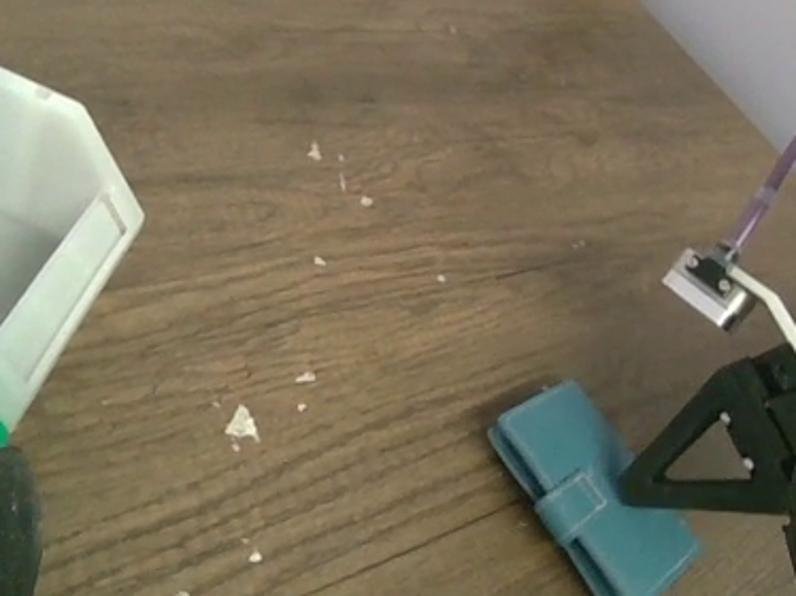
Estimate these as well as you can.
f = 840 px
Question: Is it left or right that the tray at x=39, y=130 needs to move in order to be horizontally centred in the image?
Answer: Right

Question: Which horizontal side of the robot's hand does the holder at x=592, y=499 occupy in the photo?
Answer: Right

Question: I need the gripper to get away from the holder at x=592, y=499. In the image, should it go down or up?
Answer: Up

